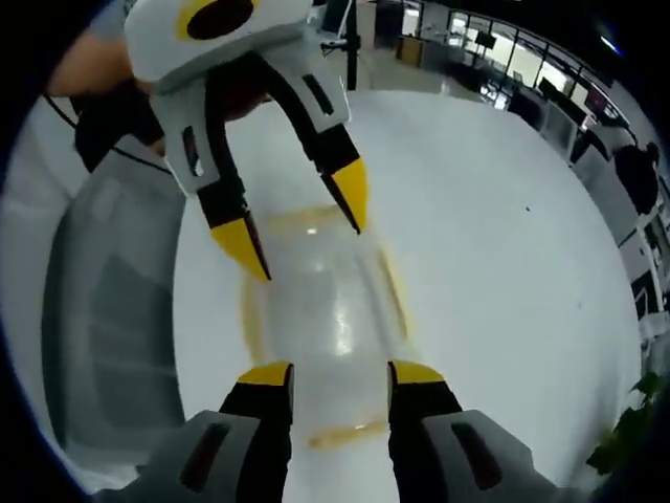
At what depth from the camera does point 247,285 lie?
23.4cm

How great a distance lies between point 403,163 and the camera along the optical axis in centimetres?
32.9

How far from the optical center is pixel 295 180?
30.7cm

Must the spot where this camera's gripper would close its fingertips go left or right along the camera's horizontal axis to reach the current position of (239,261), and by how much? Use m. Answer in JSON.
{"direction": "left", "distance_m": 0.069}

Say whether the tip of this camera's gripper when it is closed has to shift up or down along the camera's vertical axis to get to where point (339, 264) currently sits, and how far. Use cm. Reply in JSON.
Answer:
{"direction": "up", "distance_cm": 4.8}

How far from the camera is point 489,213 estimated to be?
28.7cm

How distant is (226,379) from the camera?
185mm

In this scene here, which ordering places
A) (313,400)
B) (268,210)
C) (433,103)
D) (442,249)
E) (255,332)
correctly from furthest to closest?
(433,103), (268,210), (442,249), (255,332), (313,400)

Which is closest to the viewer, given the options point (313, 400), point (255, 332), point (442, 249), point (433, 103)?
point (313, 400)

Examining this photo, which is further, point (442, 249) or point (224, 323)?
point (442, 249)

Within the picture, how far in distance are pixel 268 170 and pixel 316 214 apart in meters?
0.126

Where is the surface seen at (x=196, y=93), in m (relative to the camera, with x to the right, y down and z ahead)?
(-0.070, -0.081, 0.069)

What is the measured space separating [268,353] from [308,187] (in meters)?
0.222

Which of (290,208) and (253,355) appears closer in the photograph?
(253,355)

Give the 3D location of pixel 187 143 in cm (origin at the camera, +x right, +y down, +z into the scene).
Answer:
(-7.8, -6.0, 8.4)

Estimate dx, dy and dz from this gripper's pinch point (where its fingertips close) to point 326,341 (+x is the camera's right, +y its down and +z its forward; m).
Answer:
(-0.023, 0.026, 0.080)

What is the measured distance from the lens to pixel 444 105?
0.488m

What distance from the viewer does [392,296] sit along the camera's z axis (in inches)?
9.00

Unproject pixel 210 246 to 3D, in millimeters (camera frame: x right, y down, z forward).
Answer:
(-167, -15, 257)

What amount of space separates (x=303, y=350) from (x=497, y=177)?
1.468 ft

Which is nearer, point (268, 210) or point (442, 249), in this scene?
point (442, 249)

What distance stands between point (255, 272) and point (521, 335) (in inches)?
12.08

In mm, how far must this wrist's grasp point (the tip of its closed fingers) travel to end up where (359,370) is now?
85

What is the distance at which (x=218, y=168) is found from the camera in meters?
0.093

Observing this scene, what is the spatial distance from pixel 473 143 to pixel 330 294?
46.4 centimetres

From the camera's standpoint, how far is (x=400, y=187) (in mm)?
303

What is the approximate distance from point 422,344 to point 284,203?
0.241m
